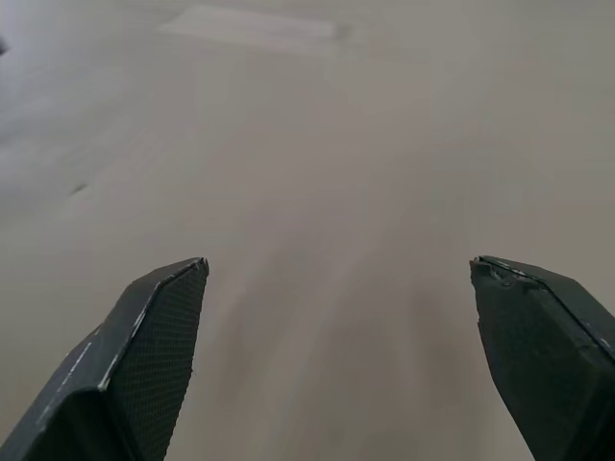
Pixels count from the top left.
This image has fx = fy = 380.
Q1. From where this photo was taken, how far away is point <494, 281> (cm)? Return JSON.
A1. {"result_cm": 9}

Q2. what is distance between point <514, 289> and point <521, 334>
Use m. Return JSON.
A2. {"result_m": 0.01}

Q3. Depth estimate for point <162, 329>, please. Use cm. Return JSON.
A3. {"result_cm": 7}

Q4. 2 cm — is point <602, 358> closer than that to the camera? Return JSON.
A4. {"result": false}

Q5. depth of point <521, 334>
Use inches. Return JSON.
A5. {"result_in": 3}

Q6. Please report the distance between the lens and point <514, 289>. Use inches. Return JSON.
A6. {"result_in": 3}

